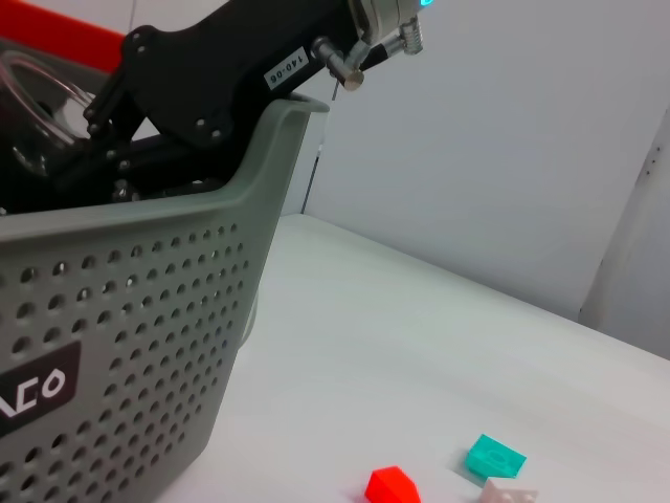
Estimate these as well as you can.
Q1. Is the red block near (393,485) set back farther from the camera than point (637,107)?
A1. No

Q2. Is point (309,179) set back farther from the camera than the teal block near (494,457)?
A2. Yes

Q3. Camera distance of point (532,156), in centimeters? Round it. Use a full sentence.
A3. In this image, the depth of point (532,156) is roughly 79 cm.

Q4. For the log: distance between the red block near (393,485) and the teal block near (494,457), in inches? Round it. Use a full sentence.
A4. The red block near (393,485) and the teal block near (494,457) sit about 4 in from each other.

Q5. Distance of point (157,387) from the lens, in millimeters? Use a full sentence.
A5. Point (157,387) is at a depth of 249 mm.

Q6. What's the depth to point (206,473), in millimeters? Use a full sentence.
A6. The camera sees point (206,473) at a depth of 321 mm.

